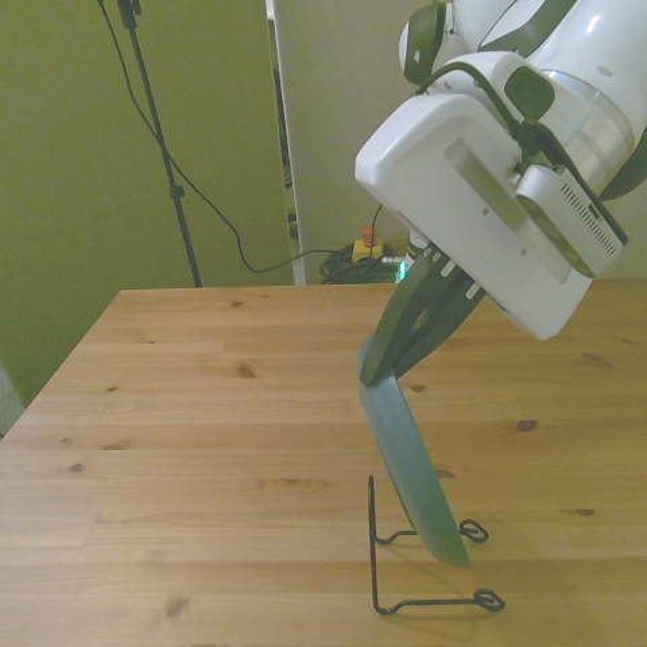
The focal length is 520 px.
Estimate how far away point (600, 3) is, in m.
0.32
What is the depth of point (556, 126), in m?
0.30
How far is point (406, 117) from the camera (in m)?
0.30
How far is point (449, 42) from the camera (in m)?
0.71
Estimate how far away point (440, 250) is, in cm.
33.4
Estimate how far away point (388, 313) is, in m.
0.36
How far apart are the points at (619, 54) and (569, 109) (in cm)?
4.7
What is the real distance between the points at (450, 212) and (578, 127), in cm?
8.7
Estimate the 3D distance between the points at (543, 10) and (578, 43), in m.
0.06
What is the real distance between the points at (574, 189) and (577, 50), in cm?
8.3
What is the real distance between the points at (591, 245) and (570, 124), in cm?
10.2
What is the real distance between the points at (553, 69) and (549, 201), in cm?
7.9
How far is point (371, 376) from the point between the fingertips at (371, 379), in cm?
1.5
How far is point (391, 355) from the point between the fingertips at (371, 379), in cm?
2.7
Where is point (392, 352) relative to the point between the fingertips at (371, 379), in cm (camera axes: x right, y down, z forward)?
1.4, -2.0, -1.5
